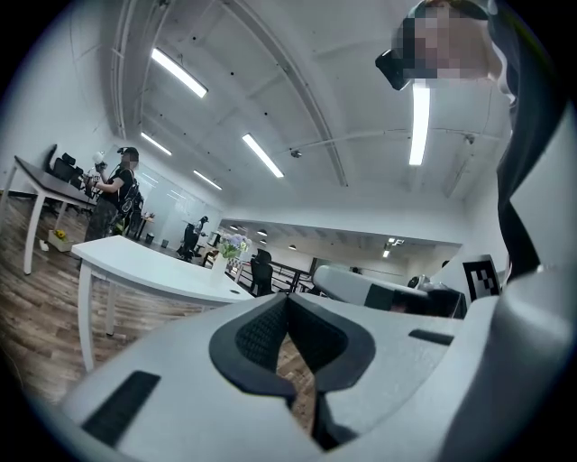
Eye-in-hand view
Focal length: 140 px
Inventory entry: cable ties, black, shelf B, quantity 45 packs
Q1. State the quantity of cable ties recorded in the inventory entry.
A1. The entry records 45 packs of cable ties.

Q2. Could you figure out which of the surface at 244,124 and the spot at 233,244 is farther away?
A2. the surface at 244,124

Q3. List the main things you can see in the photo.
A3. Gripper, people, tables, office chairs, flowers, ceiling lights, wood-look floor

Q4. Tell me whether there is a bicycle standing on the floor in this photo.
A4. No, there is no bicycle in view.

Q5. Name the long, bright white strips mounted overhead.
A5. They are ceiling lights.

